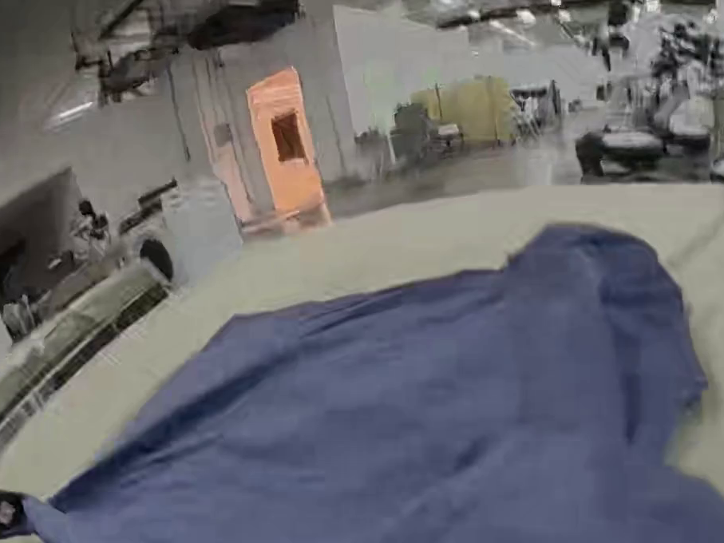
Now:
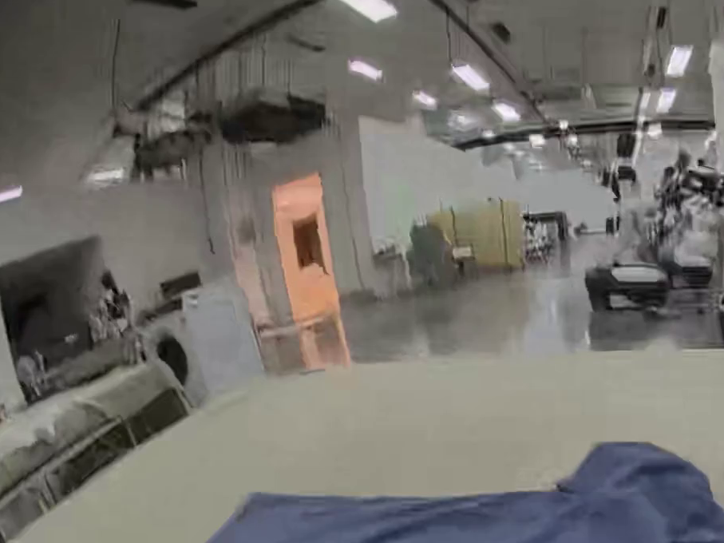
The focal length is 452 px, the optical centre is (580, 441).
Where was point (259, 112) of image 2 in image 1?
[228, 16]
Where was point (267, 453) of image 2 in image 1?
[245, 294]
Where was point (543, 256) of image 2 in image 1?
[534, 131]
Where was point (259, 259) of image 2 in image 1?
[237, 158]
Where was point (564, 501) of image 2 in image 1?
[513, 270]
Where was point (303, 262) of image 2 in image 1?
[284, 155]
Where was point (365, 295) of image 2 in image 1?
[350, 180]
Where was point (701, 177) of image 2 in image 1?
[693, 40]
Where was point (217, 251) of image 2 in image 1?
[193, 156]
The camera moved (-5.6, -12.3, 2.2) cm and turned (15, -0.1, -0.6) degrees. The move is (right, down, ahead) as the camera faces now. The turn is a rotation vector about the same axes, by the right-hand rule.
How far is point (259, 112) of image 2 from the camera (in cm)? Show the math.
Match in image 1: (228, 16)
Lens distortion: too large to triangulate
Estimated depth ≈ 414.5 cm
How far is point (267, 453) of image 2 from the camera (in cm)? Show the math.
Match in image 1: (245, 294)
Lens distortion: too large to triangulate
Estimated depth ≈ 70.0 cm
